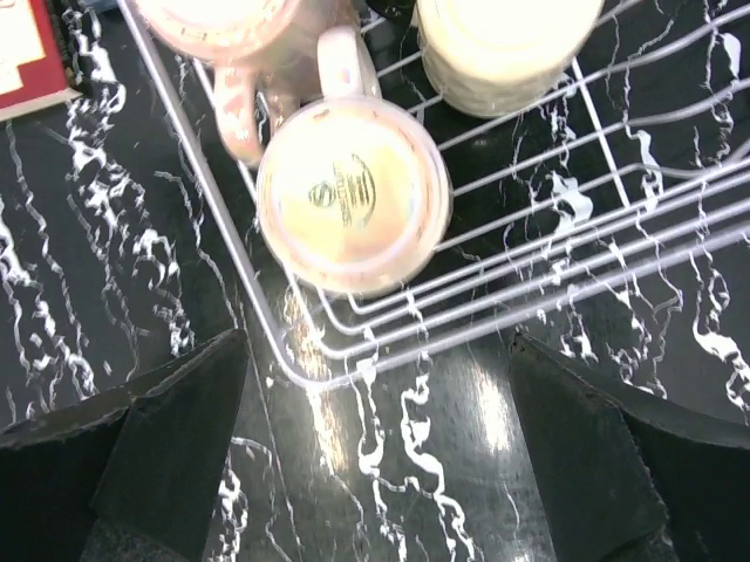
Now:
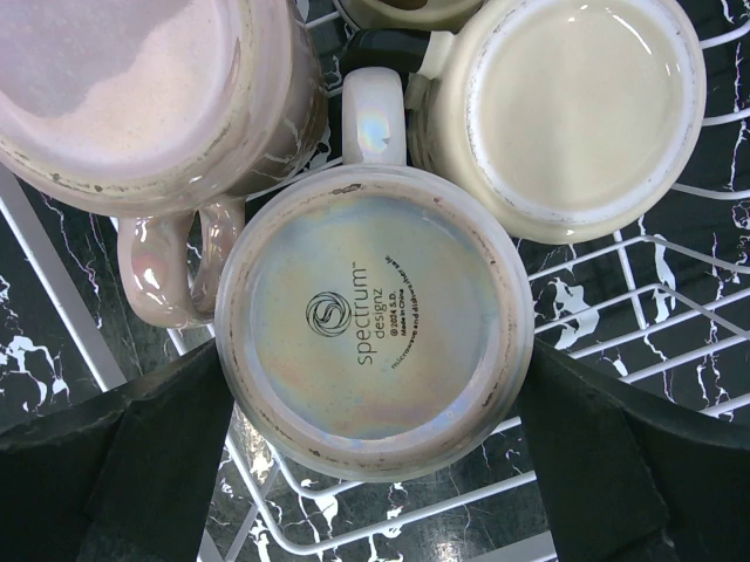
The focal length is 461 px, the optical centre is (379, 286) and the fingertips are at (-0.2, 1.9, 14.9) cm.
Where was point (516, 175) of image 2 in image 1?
[470, 25]
